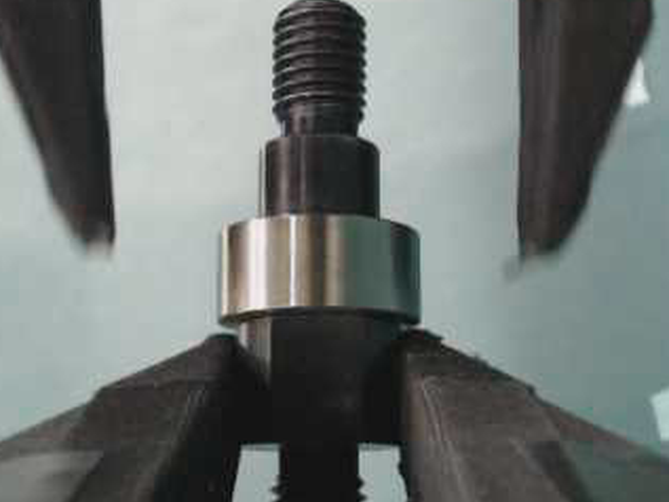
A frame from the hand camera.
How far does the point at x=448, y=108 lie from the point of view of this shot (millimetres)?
310 mm.
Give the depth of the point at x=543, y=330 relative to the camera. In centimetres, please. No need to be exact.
27 cm.
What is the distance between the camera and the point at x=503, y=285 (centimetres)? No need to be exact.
28 cm.
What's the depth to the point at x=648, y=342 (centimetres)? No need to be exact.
26 cm.
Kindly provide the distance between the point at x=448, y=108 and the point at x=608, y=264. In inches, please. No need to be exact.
2 in.
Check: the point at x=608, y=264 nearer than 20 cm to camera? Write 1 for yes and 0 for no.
0
